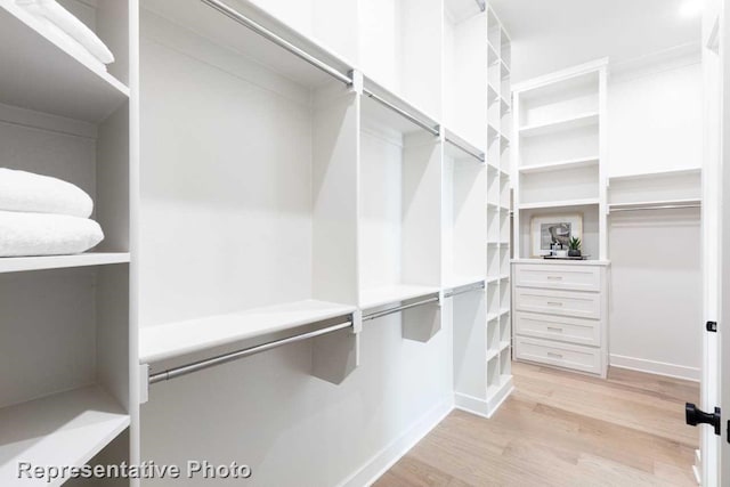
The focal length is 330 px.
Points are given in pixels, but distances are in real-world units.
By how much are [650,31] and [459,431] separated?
3.61 m

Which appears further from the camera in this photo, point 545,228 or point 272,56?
point 545,228

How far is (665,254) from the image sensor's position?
10.5ft

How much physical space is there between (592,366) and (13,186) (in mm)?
3971

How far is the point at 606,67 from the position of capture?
127 inches

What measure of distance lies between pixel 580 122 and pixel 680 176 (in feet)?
3.35

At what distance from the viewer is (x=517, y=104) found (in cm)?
371

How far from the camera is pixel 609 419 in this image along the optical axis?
2418 mm

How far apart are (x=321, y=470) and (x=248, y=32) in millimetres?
1750

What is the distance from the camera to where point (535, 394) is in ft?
9.21

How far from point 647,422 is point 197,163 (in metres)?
3.27

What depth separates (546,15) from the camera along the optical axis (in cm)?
261

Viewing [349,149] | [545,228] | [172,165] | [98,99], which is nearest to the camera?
[98,99]

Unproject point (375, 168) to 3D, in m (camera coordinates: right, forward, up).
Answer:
(0.06, 1.81, 0.41)

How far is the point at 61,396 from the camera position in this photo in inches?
28.8

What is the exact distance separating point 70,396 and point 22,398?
86 millimetres

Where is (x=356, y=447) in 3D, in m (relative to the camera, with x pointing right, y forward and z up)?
(-0.04, 1.71, -1.05)

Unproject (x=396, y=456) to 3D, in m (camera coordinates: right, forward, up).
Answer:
(0.19, 1.97, -1.27)

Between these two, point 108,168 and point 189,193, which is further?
point 189,193

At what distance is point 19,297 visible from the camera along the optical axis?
28.1 inches

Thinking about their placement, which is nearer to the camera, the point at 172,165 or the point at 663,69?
the point at 172,165

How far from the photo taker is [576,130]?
354 centimetres

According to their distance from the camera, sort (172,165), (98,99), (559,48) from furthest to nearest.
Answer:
(559,48) > (172,165) > (98,99)
